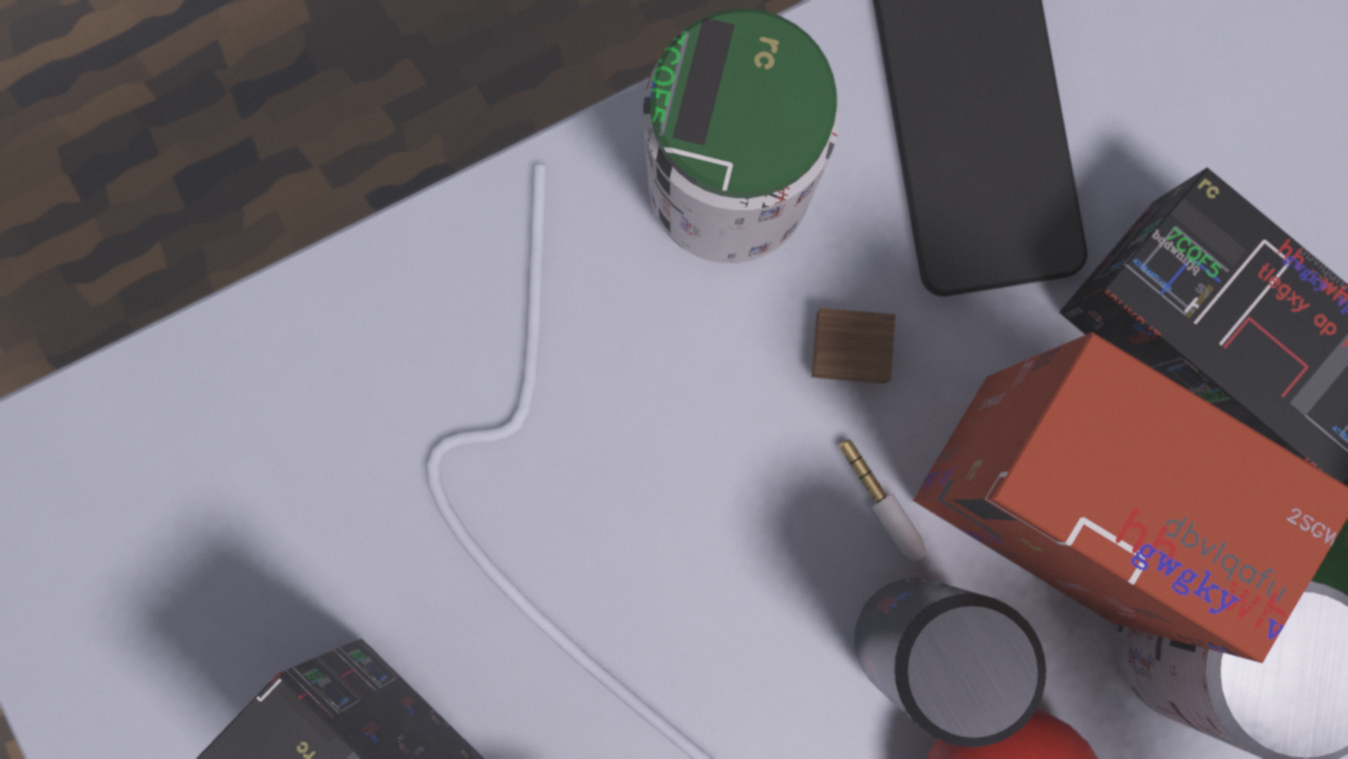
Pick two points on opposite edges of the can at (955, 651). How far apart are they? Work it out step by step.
Physical size ≈ 5.2 cm
Edges: (902, 711), (1001, 601)
Apparent size = √((1001 − 902)² + (711 − 601)²) = 148 px
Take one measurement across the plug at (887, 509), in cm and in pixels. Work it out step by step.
Physical size ≈ 5.9 cm
Edges: (843, 441), (920, 558)
Apparent size = √((920 − 843)² + (558 − 441)²) = 140 px
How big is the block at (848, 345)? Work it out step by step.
Physical size ≈ 3.4 cm
Edges: (813, 342), (892, 349)
Apparent size = √((892 − 813)² + (349 − 342)²) = 79 px
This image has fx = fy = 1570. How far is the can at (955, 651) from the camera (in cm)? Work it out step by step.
Depth = focal length × physical size ÷ apparent size = 1570 × 5.2 ÷ 148 = 55.2 cm
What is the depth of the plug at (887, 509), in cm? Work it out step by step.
Depth = focal length × physical size ÷ apparent size = 1570 × 5.9 ÷ 140 = 66.2 cm
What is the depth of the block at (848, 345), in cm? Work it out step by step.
Depth = focal length × physical size ÷ apparent size = 1570 × 3.4 ÷ 79 = 67.6 cm
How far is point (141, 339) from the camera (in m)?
0.688
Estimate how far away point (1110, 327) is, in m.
0.649
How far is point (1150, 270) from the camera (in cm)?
61.6
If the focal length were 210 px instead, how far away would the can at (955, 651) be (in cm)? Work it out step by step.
Depth = focal length × physical size ÷ apparent size = 210 × 5.2 ÷ 148 = 7.4 cm
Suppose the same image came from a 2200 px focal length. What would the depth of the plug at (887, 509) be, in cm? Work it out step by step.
Depth = focal length × physical size ÷ apparent size = 2200 × 5.9 ÷ 140 = 92.7 cm
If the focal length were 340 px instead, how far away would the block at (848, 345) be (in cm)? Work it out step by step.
Depth = focal length × physical size ÷ apparent size = 340 × 3.4 ÷ 79 = 14.6 cm
